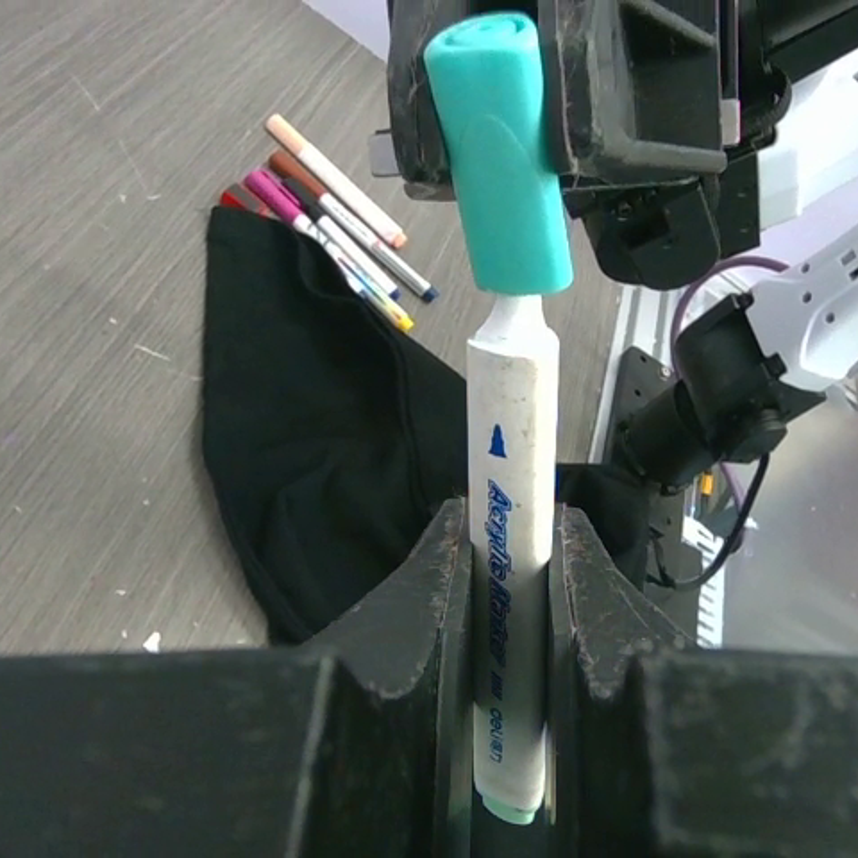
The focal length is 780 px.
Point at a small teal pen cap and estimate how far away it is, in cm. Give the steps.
Position in the image: (481, 58)
Edges: (451, 164), (545, 150)
Size in the image = √((545 - 451)² + (164 - 150)²) = 95 px
Physical size ≈ 1.0 cm
Distance from the camera = focal length × physical size / size in the image = 780 × 1.0 / 95 = 8.2 cm
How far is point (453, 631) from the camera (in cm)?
8.9
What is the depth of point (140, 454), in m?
0.368
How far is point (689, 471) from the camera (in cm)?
52.6
